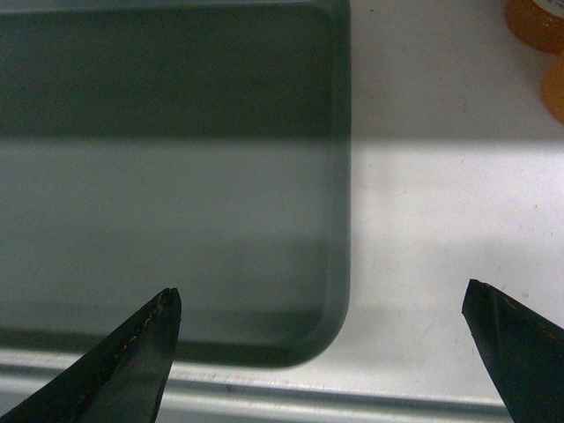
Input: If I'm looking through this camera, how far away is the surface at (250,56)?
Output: Approximately 9 in
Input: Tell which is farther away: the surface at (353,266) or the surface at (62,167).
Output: The surface at (62,167)
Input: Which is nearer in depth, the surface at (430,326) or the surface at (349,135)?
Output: The surface at (430,326)
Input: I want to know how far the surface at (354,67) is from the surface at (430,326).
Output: Approximately 6 in
